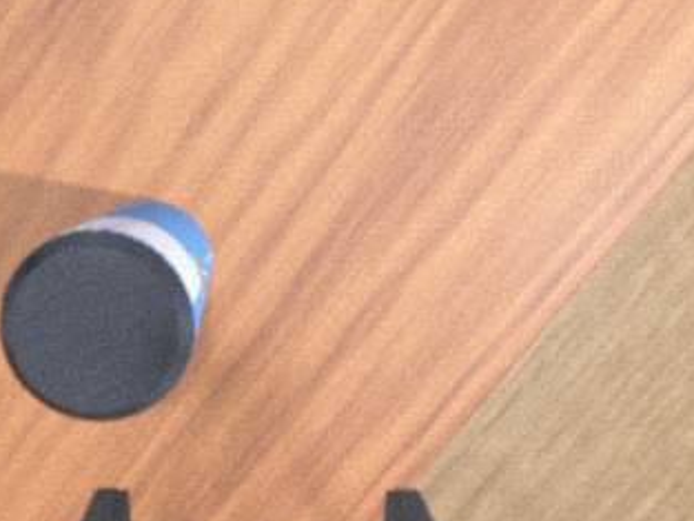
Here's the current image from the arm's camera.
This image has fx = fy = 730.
What's the depth of the point at (278,353) in this frame? Measure in m.
roughly 0.328 m

Is the point at (668,373) located more distant from the camera compared to the can at (107,311)? Yes or no?
yes

Is the point at (588,338) more distant from the camera than 2.7 m? Yes or no?
no

